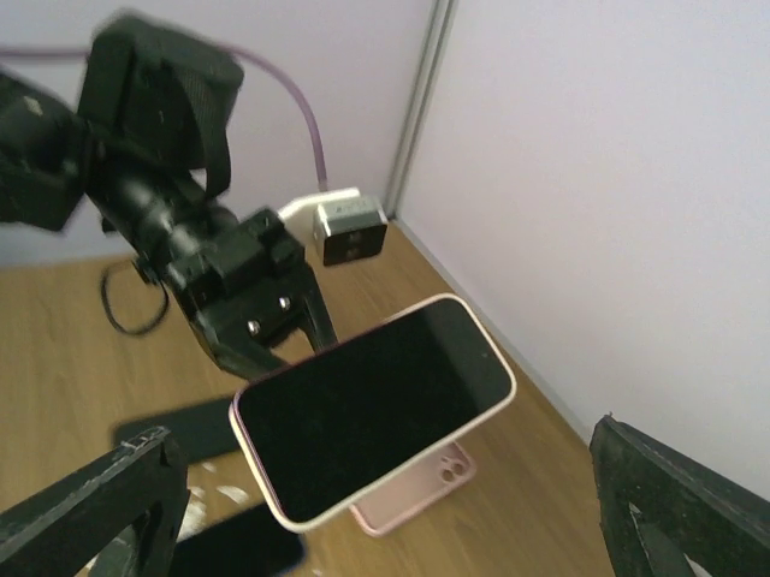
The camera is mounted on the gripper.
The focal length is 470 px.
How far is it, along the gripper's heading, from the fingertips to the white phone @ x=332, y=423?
approx. 10.7 cm
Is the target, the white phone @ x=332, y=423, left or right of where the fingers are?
left
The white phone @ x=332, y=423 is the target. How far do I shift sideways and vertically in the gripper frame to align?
2.7 cm to the left and 8.9 cm down
